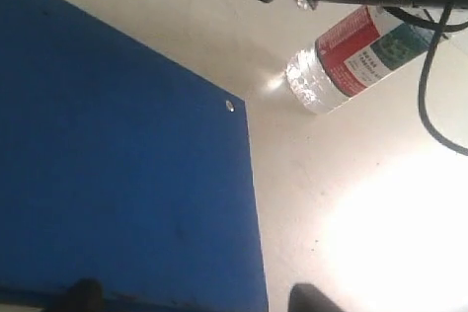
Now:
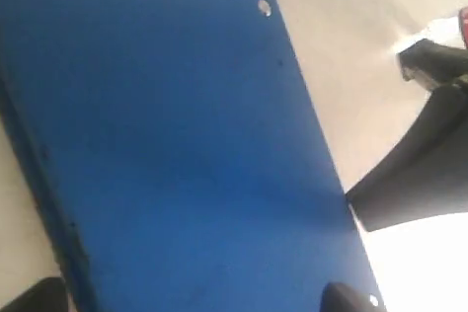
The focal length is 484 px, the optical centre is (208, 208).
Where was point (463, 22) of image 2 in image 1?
[320, 53]
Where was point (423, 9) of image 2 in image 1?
[284, 43]
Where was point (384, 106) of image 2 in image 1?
[265, 154]
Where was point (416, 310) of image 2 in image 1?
out of view
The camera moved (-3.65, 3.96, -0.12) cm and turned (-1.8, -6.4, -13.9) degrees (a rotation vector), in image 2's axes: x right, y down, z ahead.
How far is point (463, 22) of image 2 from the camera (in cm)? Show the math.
In image 1: (320, 53)
Lens distortion: small
Without the rotation = (320, 53) rotated by (1.8, 6.4, 13.9) degrees = (418, 70)
Shift in y = 70 - 22 = 48 px
Pixels from centre = 70 - 208 = -138 px
Depth = (focal length · move down - pixels from centre · move ahead) / shift = (484 · 3.96 - (-138) · (-0.12)) / 48 = (1916.64 - 16.56) / 48 = 1900.08 / 48 = 39.6 cm
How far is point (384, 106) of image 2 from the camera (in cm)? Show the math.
In image 1: (265, 154)
Lens distortion: small
Without the rotation = (265, 154) rotated by (1.8, 6.4, 13.9) degrees = (334, 160)
Shift in y = 160 - 106 = 54 px
Pixels from centre = 160 - 208 = -48 px
Depth = (focal length · move down - pixels from centre · move ahead) / shift = (484 · 3.96 - (-48) · (-0.12)) / 54 = (1916.64 - 5.76) / 54 = 1910.88 / 54 = 35.4 cm
